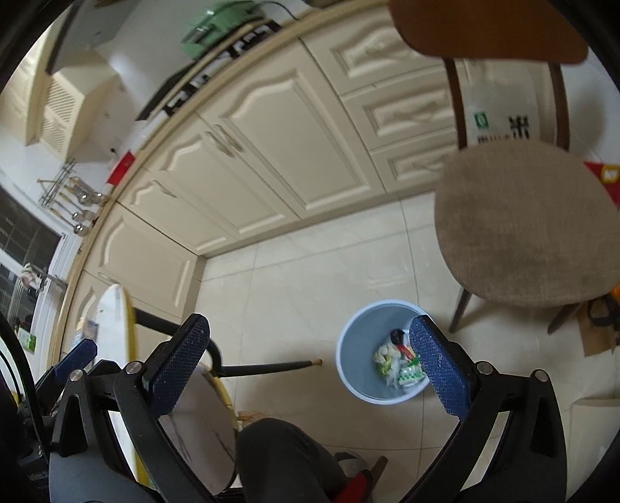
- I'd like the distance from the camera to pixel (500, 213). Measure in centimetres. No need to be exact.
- around 31 cm
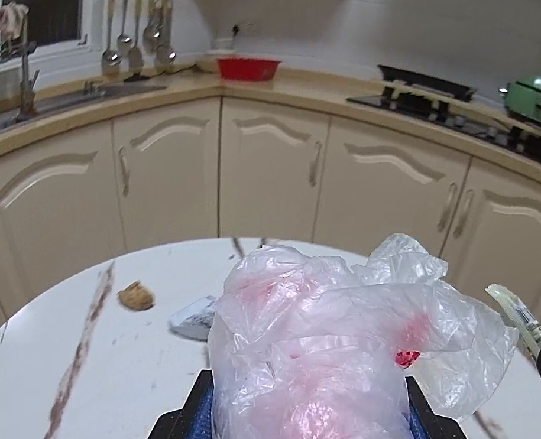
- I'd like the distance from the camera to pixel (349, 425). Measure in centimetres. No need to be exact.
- around 9 cm
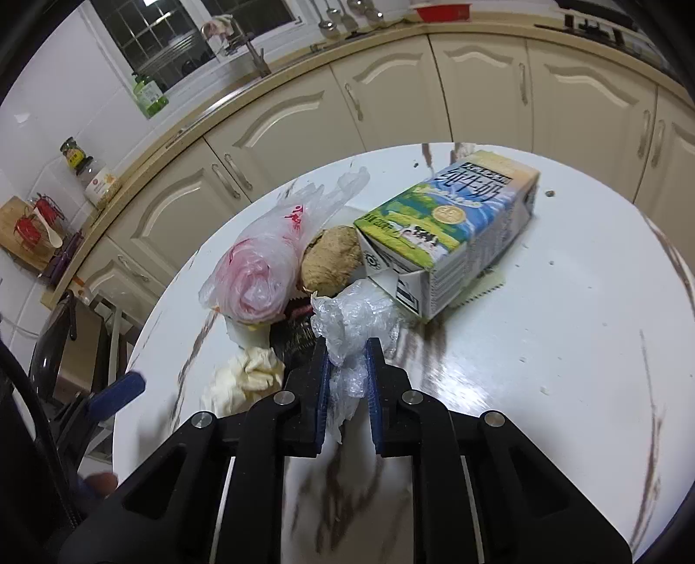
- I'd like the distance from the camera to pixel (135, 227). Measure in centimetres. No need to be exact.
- around 63 cm
